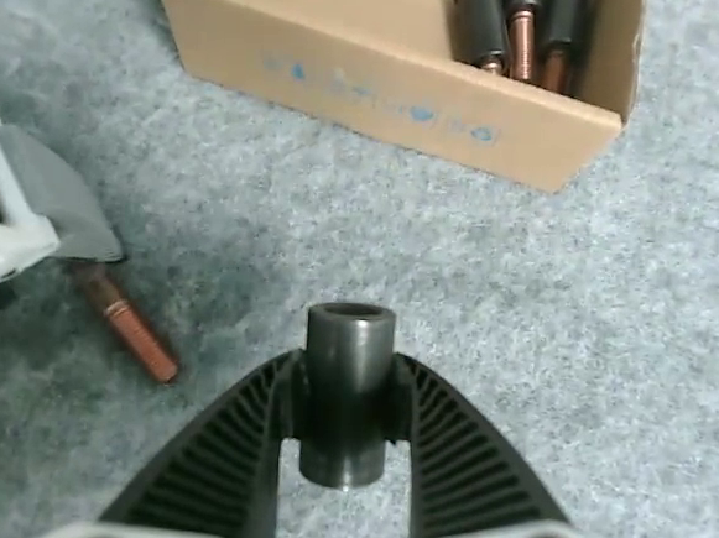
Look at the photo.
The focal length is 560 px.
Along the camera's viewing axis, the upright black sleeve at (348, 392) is 10.9 cm out.
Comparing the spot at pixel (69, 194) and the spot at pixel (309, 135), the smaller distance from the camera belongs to the spot at pixel (69, 194).
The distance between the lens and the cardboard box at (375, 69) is 17.8 cm.
